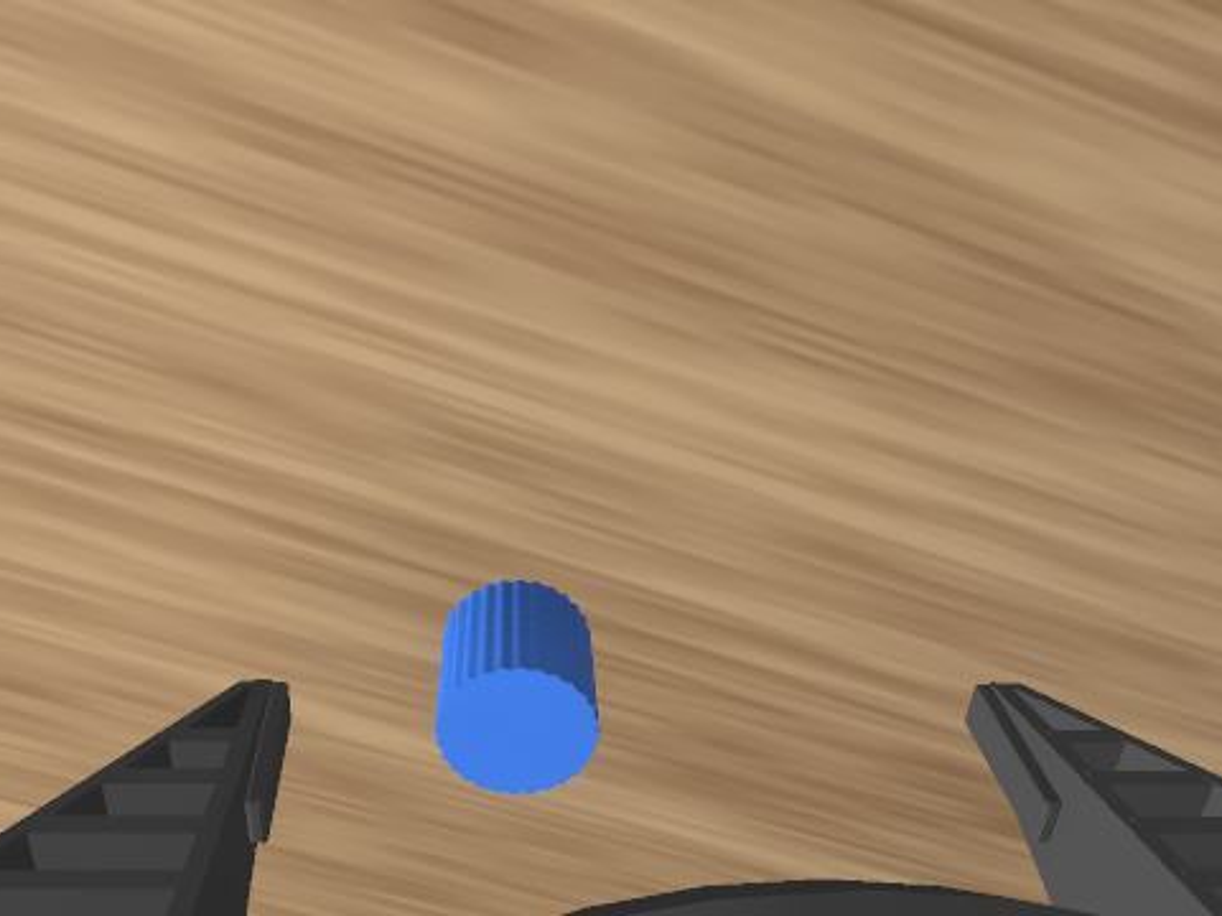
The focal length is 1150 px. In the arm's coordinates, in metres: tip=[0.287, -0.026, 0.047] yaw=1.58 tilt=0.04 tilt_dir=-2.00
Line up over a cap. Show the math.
Cap: at (518, 688)
Where the gripper would land: (600, 469)
Gap right in the image ≈ -0.011 m
Gap up in the image ≈ -0.023 m
Image right, in the arm's axes = (cos(yaw), sin(yaw)) = (cos(1.58), sin(1.58)) = (-0.009, 1.000)
Image up, in the arm's axes = (-sin(yaw), cos(yaw)) = (-1.000, -0.009)
Move = gap right × image right + gap up × image up = -0.011 × (-0.009, 1.000) + (-0.023) × (-1.000, -0.009) = (0.023, -0.011) m
Goal = tip + move = (0.287, -0.026) + (0.023, -0.011) = (0.310, -0.037) m
Length of the move = √(0.023² + (-0.011)²) = 0.025 m
Already lined up (within 0.02 m)? 0.025 ≥ 0.02, so no
